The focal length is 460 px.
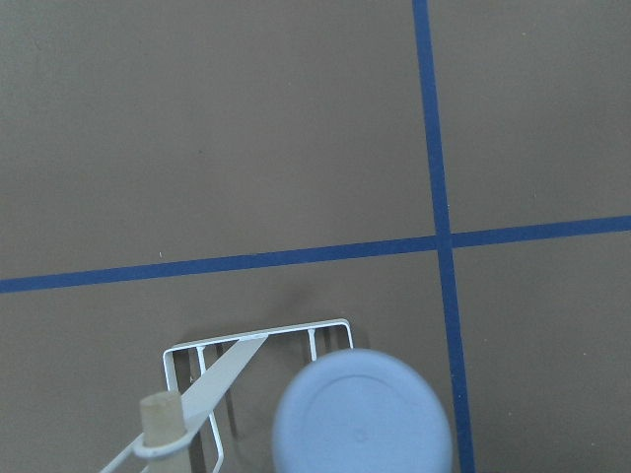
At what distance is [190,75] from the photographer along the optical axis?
328 mm

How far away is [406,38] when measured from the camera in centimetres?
31.6

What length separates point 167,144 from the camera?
0.330 meters

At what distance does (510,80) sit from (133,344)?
32.4 centimetres

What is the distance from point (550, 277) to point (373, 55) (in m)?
0.195

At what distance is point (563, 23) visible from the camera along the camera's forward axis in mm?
308

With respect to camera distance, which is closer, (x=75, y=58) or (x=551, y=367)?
(x=551, y=367)

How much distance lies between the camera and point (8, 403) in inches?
13.45

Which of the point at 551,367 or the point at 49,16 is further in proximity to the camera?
the point at 49,16

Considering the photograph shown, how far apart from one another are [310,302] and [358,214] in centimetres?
7.1

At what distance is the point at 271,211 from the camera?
1.066ft

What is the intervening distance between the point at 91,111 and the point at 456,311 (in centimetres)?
29.9

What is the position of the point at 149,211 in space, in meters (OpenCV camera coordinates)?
(-0.120, -0.020, 0.332)

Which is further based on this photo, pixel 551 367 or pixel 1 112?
pixel 1 112

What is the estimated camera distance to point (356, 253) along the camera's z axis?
321mm

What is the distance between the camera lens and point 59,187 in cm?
33.7

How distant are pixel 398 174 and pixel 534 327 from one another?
14.0 centimetres

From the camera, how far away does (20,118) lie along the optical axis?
339 mm

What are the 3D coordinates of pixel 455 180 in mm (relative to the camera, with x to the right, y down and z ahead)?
(97, -40, 315)

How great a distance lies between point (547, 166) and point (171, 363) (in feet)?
0.974

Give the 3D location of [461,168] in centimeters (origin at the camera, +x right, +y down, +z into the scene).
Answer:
(10.0, -4.8, 31.4)
